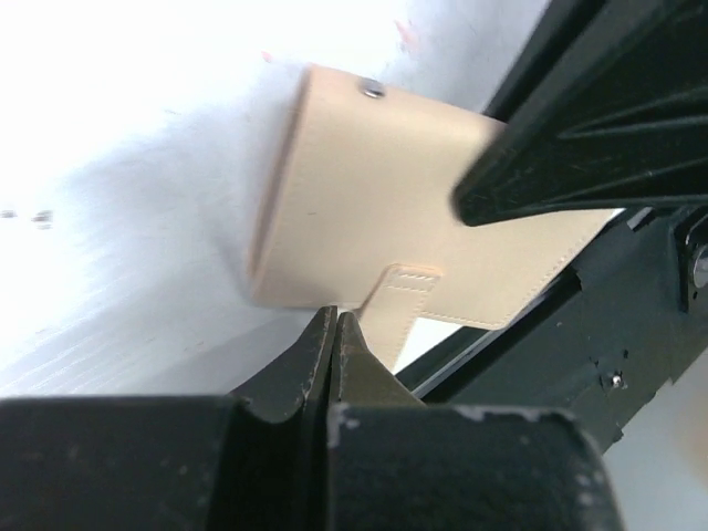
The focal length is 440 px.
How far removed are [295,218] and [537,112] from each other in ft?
0.224

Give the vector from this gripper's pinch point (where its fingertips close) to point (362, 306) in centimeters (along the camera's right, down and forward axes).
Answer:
(0.9, -0.4, 0.3)

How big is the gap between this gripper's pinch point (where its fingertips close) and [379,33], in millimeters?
101

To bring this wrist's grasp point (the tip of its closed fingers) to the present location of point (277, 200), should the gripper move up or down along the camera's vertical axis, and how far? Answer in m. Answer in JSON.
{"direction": "up", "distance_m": 0.036}

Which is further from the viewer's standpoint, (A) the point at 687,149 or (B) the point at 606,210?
(B) the point at 606,210

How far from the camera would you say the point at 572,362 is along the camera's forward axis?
10.01 inches

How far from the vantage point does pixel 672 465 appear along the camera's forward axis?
367 mm

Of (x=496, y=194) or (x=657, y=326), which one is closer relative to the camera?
(x=496, y=194)

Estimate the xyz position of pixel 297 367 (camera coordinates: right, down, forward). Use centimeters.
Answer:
(-1.2, 2.1, 9.3)

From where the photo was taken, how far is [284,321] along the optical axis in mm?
157

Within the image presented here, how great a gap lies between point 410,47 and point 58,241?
132 mm

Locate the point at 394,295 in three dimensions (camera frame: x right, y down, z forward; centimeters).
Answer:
(1.5, 0.9, 15.1)

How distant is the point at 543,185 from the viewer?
0.119 metres

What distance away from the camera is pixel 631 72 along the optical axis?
0.311 ft

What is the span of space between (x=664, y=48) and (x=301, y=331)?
130 millimetres

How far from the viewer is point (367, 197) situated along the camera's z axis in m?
0.124

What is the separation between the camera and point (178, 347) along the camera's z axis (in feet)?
0.460

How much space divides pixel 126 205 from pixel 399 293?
89 mm

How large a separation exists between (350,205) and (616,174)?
72 millimetres

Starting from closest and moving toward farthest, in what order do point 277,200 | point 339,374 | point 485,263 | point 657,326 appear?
1. point 339,374
2. point 277,200
3. point 485,263
4. point 657,326

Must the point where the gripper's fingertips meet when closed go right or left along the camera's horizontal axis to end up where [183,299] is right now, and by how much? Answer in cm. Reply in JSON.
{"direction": "left", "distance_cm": 4.9}

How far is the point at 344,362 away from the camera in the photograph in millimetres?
96

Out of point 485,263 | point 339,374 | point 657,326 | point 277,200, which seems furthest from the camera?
point 657,326

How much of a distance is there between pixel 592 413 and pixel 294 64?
10.60 inches

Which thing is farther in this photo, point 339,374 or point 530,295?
point 530,295

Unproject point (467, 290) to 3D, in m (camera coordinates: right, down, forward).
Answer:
(0.041, 0.007, 0.156)

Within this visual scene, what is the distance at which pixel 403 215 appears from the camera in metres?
0.131
